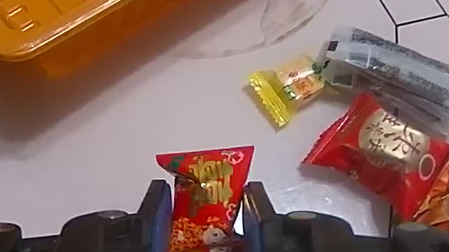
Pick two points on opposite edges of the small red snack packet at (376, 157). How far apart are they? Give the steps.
Physical size: about 3.7 cm
Edge pixels: (361, 184), (399, 119)
Size in the image = sqrt((399 - 361)^2 + (184 - 119)^2) = 75 px
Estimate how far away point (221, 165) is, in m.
0.161
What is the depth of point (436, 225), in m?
0.224
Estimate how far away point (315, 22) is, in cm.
31.2
